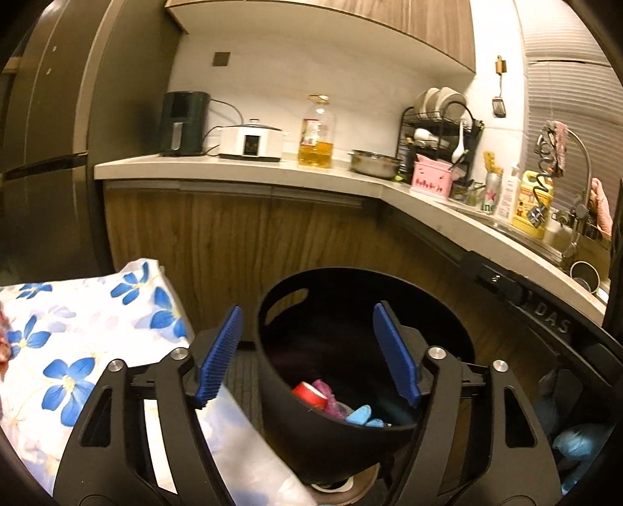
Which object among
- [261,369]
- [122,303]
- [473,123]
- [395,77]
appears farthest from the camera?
[395,77]

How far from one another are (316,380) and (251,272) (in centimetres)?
50.1

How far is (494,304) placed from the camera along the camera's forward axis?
0.999 ft

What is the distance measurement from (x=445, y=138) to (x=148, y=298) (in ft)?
4.052

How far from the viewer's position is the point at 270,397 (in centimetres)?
16.5

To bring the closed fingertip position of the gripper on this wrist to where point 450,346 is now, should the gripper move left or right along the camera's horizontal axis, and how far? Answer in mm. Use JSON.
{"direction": "right", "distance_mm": 164}

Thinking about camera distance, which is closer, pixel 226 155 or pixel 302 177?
pixel 302 177

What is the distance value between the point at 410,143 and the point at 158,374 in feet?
4.542

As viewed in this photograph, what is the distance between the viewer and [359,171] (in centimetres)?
107.1

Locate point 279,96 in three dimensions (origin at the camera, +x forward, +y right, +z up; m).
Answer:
(1.043, -0.149, 0.781)

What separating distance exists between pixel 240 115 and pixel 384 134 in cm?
79.7

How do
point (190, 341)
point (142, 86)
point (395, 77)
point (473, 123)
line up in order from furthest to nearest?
point (395, 77)
point (473, 123)
point (142, 86)
point (190, 341)

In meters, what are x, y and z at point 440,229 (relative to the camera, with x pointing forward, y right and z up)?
(0.437, 0.273, 0.039)

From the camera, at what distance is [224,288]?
0.804 m

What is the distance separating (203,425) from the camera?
0.481ft

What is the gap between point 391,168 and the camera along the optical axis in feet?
3.413

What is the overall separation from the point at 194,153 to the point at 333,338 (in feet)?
3.116

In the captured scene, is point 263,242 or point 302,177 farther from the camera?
point 263,242

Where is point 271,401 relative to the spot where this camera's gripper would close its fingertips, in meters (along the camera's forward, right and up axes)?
(0.037, -0.031, -0.094)

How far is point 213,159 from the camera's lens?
76.5cm

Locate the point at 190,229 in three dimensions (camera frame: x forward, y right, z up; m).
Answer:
(0.699, -0.379, 0.058)

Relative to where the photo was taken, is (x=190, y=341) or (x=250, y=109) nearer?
(x=190, y=341)

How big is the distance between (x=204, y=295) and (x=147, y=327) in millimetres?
593

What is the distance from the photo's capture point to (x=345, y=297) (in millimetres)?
325

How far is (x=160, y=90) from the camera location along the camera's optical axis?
32.45 inches

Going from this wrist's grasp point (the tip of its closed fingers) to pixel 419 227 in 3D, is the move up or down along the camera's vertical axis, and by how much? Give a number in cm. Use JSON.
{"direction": "up", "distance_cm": 8.8}

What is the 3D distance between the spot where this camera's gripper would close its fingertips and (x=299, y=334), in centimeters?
19.9
